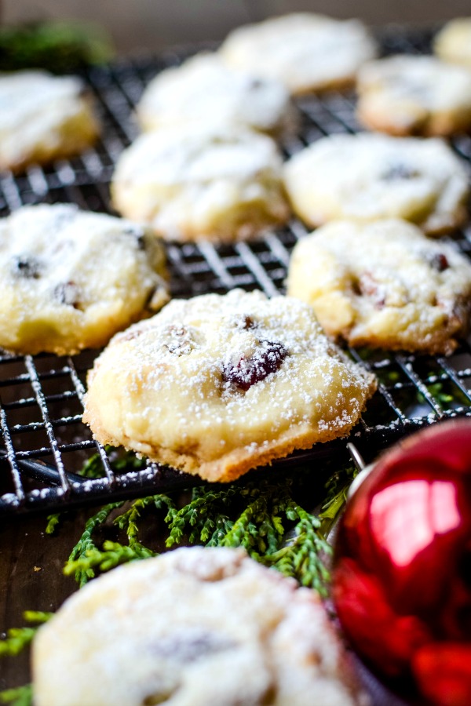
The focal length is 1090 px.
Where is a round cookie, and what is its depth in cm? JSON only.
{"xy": [224, 383], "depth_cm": 22.1}
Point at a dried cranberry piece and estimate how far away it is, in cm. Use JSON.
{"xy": [255, 365], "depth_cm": 22.3}
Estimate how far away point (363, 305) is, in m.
0.26
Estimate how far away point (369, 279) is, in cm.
26.0
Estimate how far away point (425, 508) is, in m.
0.17
